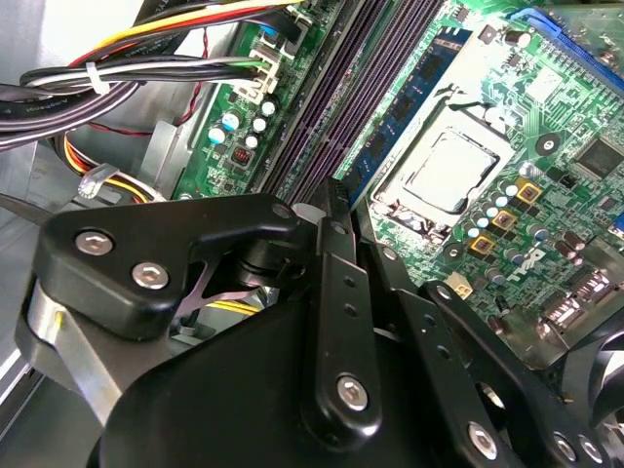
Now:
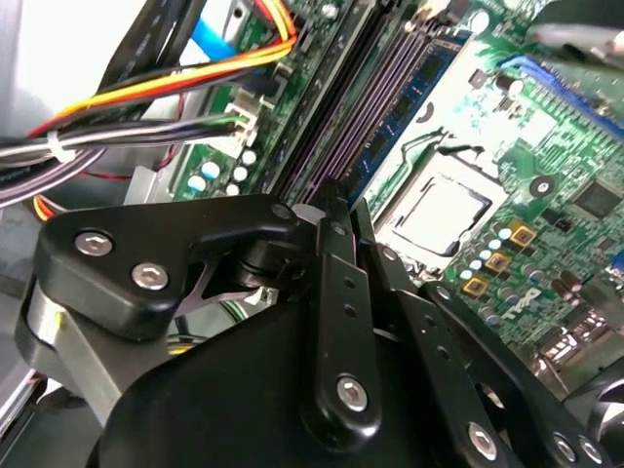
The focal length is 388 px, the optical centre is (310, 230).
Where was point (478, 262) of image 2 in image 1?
[485, 220]
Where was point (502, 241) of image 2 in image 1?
[509, 198]
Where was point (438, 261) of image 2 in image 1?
[446, 219]
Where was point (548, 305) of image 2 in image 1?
[552, 267]
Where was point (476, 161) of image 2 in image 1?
[485, 116]
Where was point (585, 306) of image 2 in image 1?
[588, 268]
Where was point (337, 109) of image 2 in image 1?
[353, 64]
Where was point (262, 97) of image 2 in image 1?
[283, 46]
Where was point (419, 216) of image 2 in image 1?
[429, 172]
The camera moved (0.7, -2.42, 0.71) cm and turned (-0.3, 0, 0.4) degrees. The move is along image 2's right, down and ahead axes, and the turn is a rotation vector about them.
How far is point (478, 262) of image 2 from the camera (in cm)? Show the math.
In image 1: (485, 220)
Lens distortion: small
Without the rotation = (485, 220) rotated by (0.3, 0, -0.4) degrees = (485, 217)
Parallax in y = 217 - 262 = -45 px
Pixels from centre = 217 - 230 = -13 px
Depth = (focal length · move down - pixels from centre · move ahead) / parallax = (388 · (-2.42) - (-13) · 0.71) / (-45) = (-938.96 - (-9.23)) / (-45) = -929.73 / (-45) = 20.7 cm
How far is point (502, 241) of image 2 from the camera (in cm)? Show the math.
In image 1: (509, 198)
Lens distortion: small
Without the rotation = (509, 198) rotated by (0.3, 0, -0.4) degrees = (509, 195)
Parallax in y = 195 - 241 = -46 px
Pixels from centre = 195 - 230 = -35 px
Depth = (focal length · move down - pixels from centre · move ahead) / parallax = (388 · (-2.42) - (-35) · 0.71) / (-46) = (-938.96 - (-24.85)) / (-46) = -914.11 / (-46) = 19.9 cm
